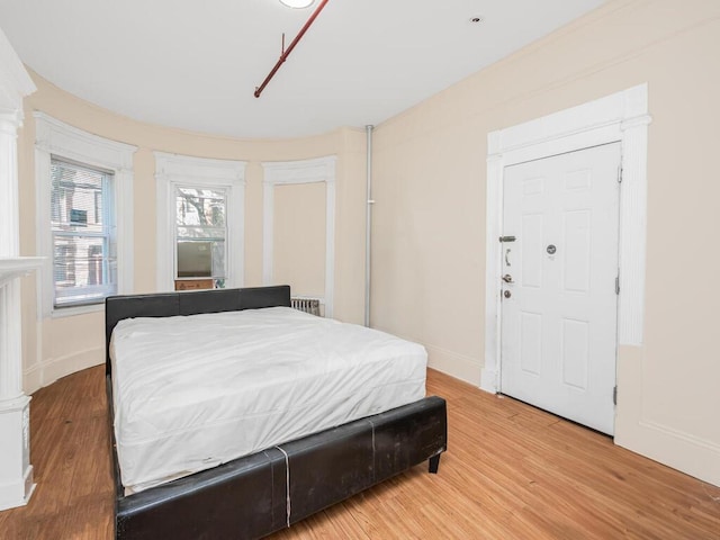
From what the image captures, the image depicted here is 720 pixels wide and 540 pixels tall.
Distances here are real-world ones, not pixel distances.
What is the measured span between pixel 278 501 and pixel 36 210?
11.4 feet

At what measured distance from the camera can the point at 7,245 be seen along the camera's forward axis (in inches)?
74.4

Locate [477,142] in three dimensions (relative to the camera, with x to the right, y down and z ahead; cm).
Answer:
(105, -114, 329)

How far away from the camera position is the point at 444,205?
144 inches

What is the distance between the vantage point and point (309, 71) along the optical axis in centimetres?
322

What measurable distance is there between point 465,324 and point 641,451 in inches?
60.2

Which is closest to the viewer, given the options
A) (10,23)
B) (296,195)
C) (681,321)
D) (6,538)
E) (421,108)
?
(6,538)

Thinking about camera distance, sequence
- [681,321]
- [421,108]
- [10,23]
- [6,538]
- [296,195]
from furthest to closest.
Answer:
[296,195], [421,108], [10,23], [681,321], [6,538]

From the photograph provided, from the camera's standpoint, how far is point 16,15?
2.42 metres

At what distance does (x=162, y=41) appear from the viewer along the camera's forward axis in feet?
8.99

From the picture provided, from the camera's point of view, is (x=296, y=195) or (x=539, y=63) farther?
(x=296, y=195)

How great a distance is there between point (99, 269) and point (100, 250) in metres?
0.21

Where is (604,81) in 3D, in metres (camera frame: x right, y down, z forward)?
(1.61, -1.24, 2.43)

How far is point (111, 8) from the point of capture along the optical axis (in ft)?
7.82

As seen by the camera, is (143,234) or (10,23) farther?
(143,234)

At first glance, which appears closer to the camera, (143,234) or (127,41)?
(127,41)

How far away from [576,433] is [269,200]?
428cm

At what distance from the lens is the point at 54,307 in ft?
11.9

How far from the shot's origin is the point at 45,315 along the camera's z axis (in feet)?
11.3

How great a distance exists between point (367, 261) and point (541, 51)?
9.03 feet

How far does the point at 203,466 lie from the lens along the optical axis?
141cm

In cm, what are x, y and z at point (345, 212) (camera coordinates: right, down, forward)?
(-18, -72, 461)

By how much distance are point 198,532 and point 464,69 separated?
11.8 ft
